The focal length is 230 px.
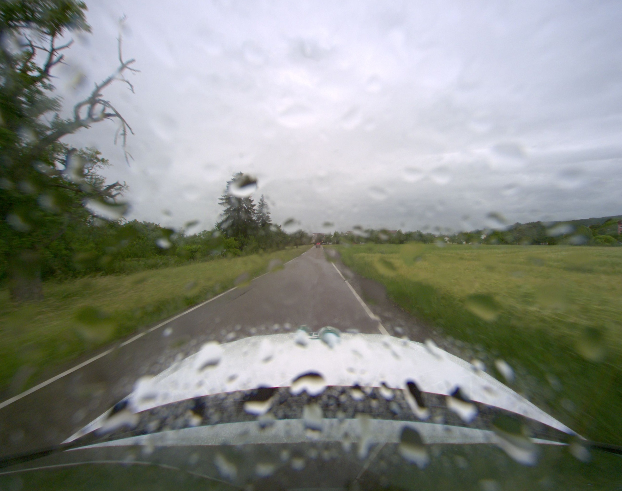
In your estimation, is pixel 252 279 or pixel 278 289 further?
pixel 252 279

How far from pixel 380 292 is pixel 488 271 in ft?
10.9

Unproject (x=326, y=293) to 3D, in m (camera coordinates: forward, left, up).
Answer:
(7.27, -0.36, -1.53)

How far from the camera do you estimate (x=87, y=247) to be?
12816 mm

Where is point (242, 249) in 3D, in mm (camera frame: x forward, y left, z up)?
(43027, 13484, -941)

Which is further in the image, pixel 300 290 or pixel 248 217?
pixel 248 217

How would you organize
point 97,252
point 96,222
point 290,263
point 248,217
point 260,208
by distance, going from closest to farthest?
point 96,222, point 97,252, point 290,263, point 248,217, point 260,208

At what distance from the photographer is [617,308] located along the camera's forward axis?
2.87 metres

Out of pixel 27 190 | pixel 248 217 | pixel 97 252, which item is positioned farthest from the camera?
pixel 248 217

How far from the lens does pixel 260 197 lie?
5787 centimetres

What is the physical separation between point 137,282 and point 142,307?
4354mm

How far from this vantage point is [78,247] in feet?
40.9

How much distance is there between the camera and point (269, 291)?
7.88 m

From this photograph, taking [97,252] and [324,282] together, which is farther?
[97,252]

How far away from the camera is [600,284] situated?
5187 millimetres

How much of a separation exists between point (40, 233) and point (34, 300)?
209cm

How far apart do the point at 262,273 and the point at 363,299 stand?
9419mm

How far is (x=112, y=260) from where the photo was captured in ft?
47.5

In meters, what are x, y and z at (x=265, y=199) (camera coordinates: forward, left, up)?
(57.96, 12.53, 11.08)

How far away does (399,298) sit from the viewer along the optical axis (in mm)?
6023

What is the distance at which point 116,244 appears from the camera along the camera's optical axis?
15.7m

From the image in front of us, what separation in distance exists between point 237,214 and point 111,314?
160ft

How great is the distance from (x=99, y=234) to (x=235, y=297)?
15.4 m
